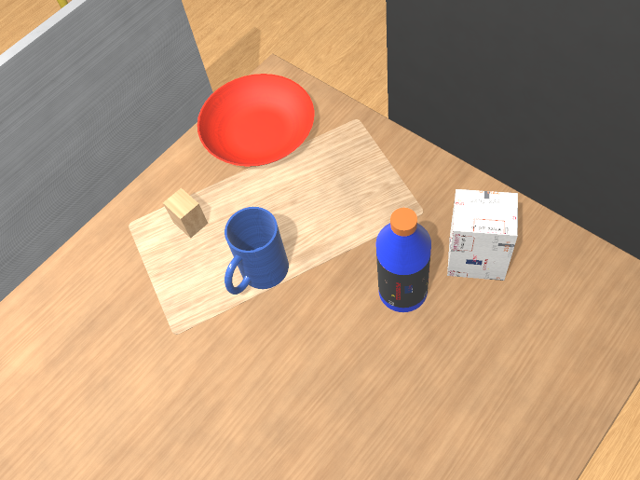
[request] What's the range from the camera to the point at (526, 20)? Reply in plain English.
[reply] Seen from the camera, the point at (526, 20) lies at a depth of 118.2 cm.
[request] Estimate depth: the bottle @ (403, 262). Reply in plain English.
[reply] From the lens, the bottle @ (403, 262) is about 78.9 cm away.
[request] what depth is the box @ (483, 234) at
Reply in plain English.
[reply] In camera coordinates, the box @ (483, 234) has a depth of 81.6 cm.
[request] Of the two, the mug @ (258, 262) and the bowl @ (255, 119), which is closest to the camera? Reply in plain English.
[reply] Depth-wise, of the mug @ (258, 262) and the bowl @ (255, 119), the nearer is the mug.
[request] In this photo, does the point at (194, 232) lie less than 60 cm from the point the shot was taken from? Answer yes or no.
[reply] no
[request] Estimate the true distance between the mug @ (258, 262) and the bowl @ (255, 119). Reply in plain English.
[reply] From the mug @ (258, 262) to the bowl @ (255, 119) it is 30.8 cm.
